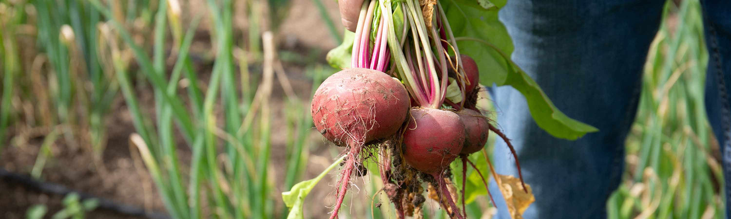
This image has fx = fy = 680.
Can I get the width of the beet root located at (359, 106)? No need to be exact.
85 millimeters.
Range to the beet root located at (359, 106)? No need to be exact.
594 millimeters.
